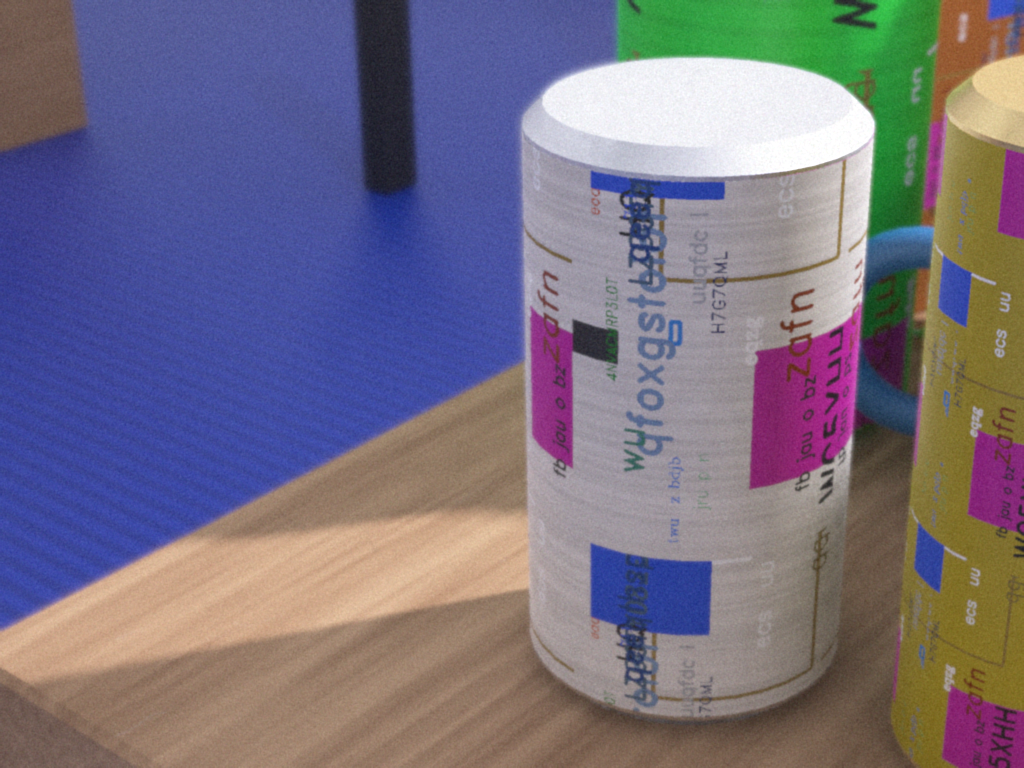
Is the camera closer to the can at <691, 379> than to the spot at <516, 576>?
Yes

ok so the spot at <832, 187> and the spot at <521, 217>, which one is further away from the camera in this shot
The spot at <521, 217>

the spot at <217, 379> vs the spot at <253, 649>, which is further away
The spot at <217, 379>

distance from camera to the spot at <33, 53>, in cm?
About 285.7 cm

